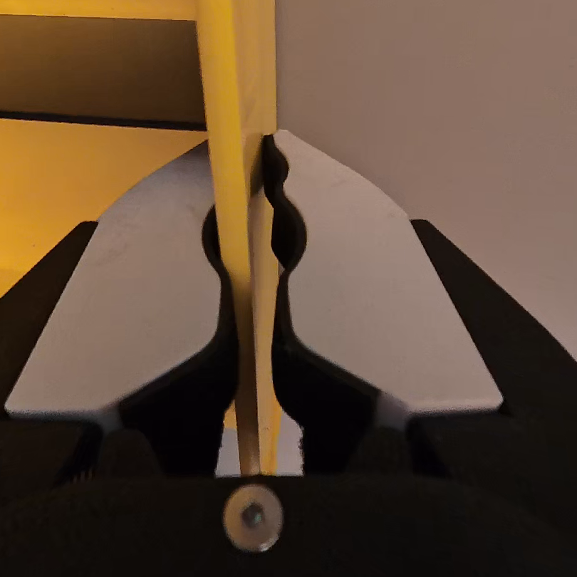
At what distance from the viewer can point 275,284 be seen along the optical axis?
160 mm

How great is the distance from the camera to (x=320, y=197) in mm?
102

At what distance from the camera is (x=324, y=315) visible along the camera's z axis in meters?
0.081

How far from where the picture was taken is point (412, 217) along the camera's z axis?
195 mm

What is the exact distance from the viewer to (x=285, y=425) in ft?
0.990

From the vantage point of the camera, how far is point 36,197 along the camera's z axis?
208 mm

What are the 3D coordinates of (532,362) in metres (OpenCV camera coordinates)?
(0.033, 0.009, 0.076)

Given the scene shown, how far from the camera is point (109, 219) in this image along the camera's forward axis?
0.094 m

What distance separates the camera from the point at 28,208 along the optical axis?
0.697 feet

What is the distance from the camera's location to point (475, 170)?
17.7 centimetres
